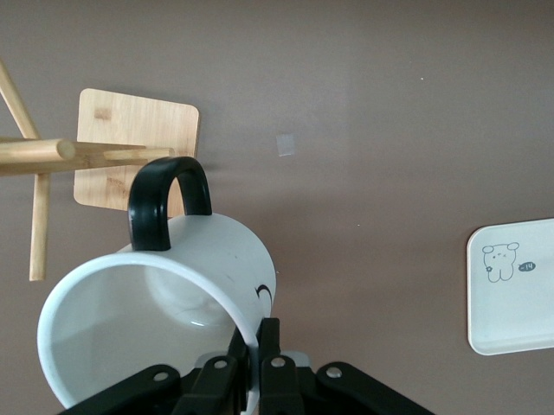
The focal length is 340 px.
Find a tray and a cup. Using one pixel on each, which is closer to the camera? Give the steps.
Tray: pixel (511, 257), depth ≈ 53.2 cm
Cup: pixel (164, 300), depth ≈ 21.4 cm
Compare the depths: 21.4 < 53.2
Closer to the camera: cup
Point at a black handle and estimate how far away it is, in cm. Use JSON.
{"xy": [152, 181], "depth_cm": 13.7}
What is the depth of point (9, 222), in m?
0.481
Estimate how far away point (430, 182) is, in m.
0.507
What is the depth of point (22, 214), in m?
0.481
